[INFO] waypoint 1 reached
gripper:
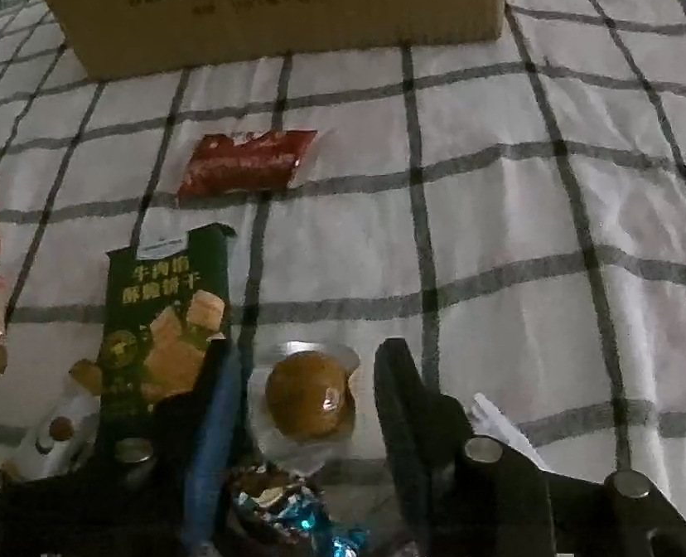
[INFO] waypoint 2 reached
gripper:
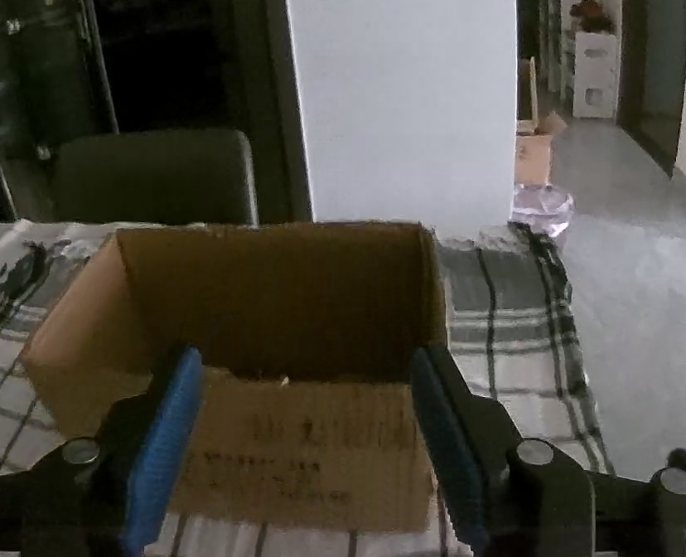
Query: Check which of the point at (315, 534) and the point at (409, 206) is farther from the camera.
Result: point at (409, 206)
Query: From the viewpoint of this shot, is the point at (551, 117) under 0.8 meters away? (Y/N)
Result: N
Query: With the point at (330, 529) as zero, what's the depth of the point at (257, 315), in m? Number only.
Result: 0.075
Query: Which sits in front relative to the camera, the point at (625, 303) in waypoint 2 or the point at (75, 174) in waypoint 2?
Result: point at (75, 174) in waypoint 2
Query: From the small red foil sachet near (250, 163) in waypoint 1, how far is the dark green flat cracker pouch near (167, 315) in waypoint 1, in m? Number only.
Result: 0.066
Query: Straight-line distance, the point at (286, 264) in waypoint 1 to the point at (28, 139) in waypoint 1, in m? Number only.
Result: 0.192
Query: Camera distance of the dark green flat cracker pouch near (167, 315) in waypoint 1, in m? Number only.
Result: 0.163
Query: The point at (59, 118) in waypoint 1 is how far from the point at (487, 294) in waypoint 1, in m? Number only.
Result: 0.250
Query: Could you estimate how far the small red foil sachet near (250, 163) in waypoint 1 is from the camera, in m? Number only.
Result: 0.188
